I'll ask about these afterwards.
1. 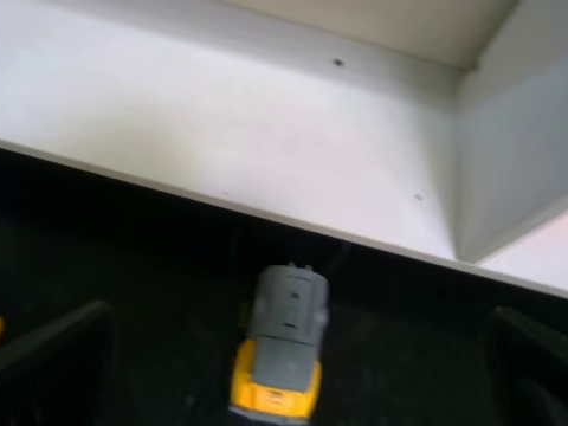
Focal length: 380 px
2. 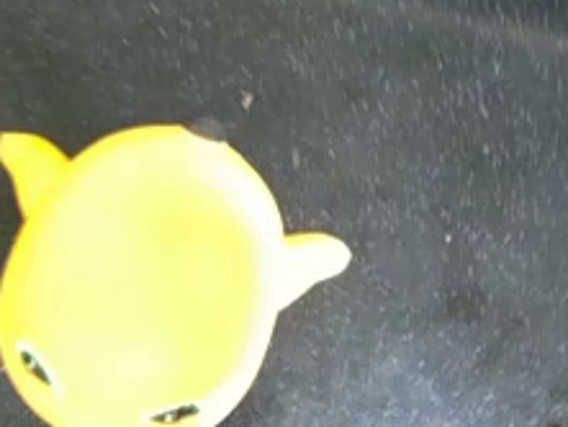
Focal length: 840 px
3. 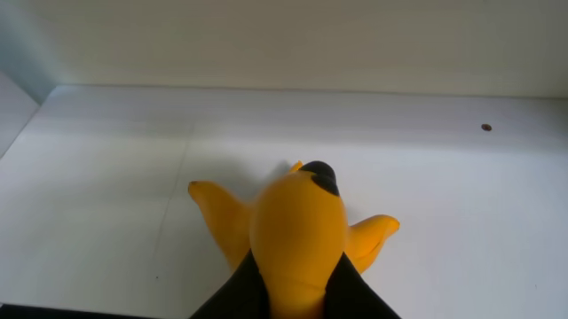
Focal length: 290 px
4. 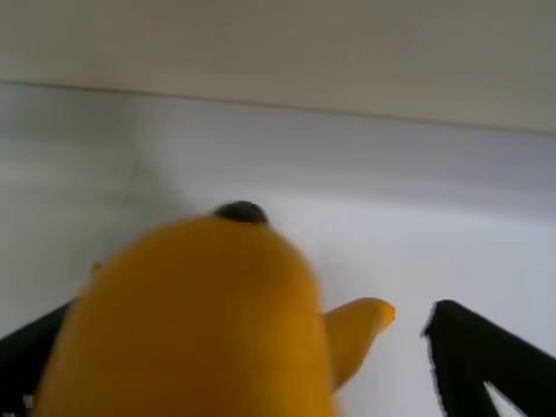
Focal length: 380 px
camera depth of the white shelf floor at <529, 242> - 206 mm
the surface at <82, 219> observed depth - 191 mm
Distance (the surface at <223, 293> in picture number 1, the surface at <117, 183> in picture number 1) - 142 mm
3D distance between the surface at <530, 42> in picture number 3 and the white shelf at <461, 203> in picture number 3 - 131 mm
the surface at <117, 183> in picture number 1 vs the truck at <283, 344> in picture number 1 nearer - The truck at <283, 344> in picture number 1
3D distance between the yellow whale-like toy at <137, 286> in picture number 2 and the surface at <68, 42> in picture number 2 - 166 mm
